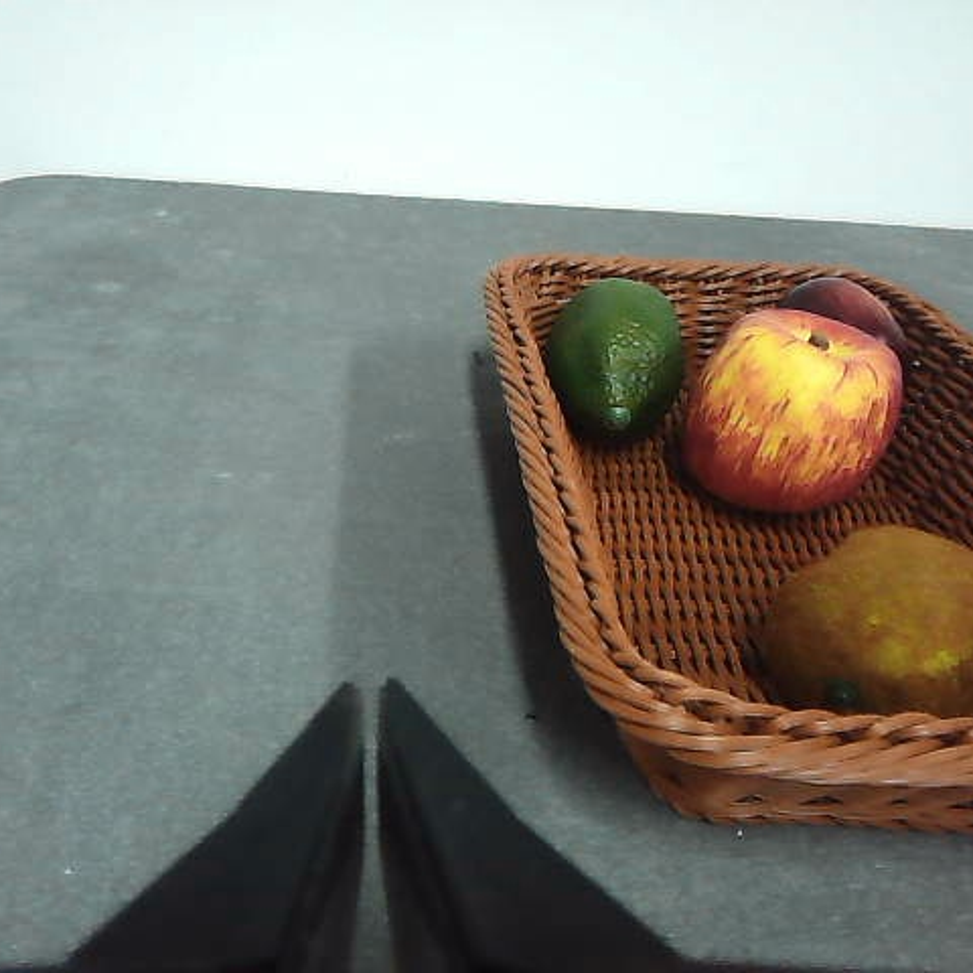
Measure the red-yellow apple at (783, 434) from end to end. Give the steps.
Real size: about 7.4 cm
Edge pixels: (758, 510), (822, 317)
Apparent size = sqrt((822 - 758)^2 + (510 - 317)^2) = 203 px
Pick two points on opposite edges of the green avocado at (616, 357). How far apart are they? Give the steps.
Real size: about 6.9 cm
Edge pixels: (596, 283), (638, 439)
Apparent size = sqrt((638 - 596)^2 + (439 - 283)^2) = 162 px
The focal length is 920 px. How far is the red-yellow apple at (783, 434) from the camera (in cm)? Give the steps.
Depth = focal length * real size / apparent size = 920 * 7.4 / 203 = 33.5 cm
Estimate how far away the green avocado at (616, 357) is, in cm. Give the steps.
Depth = focal length * real size / apparent size = 920 * 6.9 / 162 = 39.2 cm
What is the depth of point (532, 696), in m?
0.279
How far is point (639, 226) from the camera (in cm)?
67.4
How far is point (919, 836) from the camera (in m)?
0.247
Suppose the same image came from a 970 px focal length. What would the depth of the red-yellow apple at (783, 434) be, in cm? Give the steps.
Depth = focal length * real size / apparent size = 970 * 7.4 / 203 = 35.4 cm
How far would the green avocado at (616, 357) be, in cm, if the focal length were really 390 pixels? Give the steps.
Depth = focal length * real size / apparent size = 390 * 6.9 / 162 = 16.6 cm
